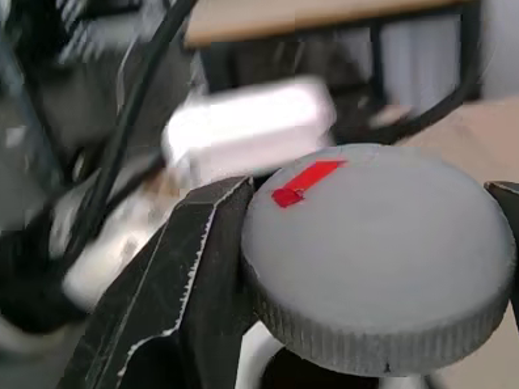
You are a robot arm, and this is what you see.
[request] I'd like to know the width of the lid seen at (x=379, y=254). Tell me briefly.
[reply] Something like 4.5 cm.
[request] Tell me the distance from the viewpoint to the lid seen at (x=379, y=254). Tell me briefly.
[reply] It's roughly 8.5 cm from the lens.
